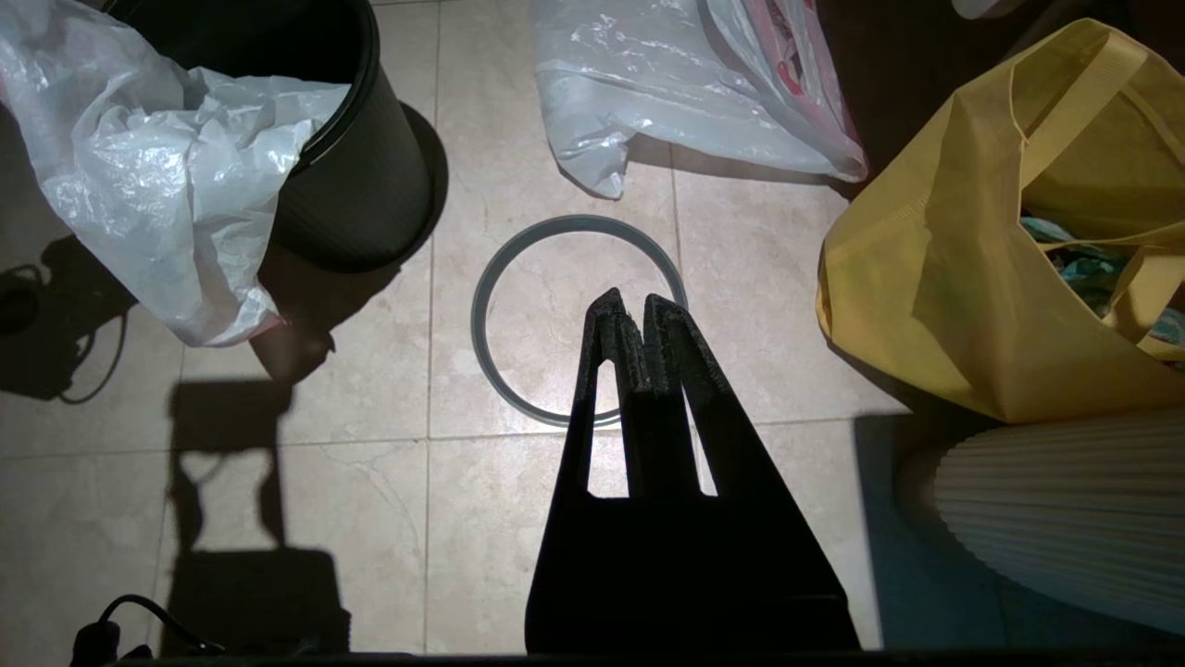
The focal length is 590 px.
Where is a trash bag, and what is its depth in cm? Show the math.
Pixel: (705, 75)
Edge pixels: (541, 100), (837, 87)
Size in the image = √((837 − 541)² + (100 − 87)²) = 296 px
Actual size ≈ 34.0 cm
Distance = focal length × actual size ÷ size in the image = 590 × 34.0 ÷ 296 = 67.8 cm
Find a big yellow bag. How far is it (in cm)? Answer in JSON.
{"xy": [948, 304], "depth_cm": 52.8}
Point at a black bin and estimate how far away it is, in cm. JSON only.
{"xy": [355, 195], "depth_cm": 56.1}
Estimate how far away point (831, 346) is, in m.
0.674
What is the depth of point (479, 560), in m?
0.634
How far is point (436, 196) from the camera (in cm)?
72.7
